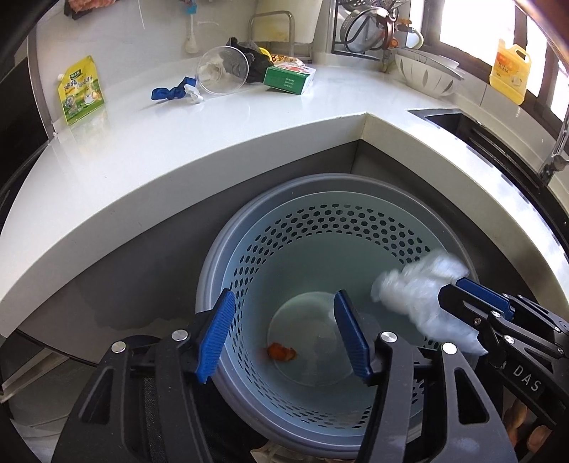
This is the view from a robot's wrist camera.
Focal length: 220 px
additional distance point 290,271 beyond point 176,401	28.9 cm
distance from camera to point 318,421	13.5 cm
camera range to point 181,270	19.8 cm
point 383,159 distance to camera	23.3 cm
depth to point 261,398	12.9 cm
range point 290,271 to point 176,401	29.1 cm
